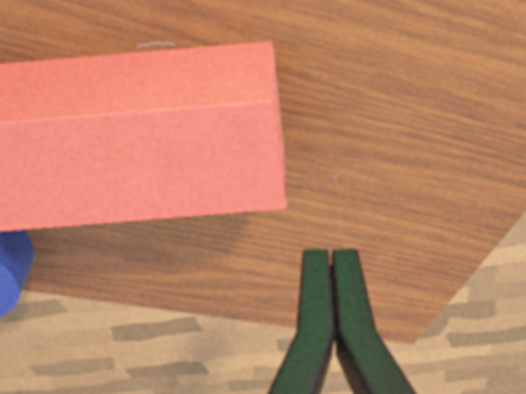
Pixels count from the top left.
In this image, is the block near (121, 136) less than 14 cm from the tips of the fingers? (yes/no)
yes
